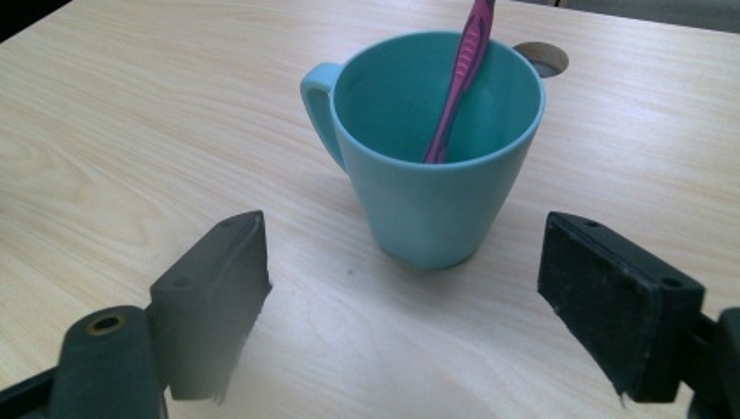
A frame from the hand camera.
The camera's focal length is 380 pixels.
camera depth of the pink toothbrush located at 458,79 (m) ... 0.18
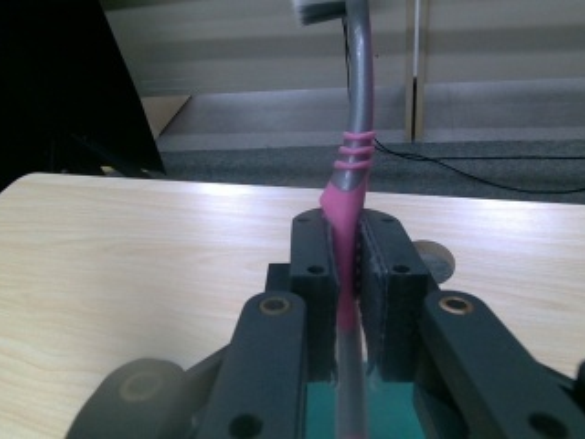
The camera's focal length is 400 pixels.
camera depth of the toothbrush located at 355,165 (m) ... 0.09
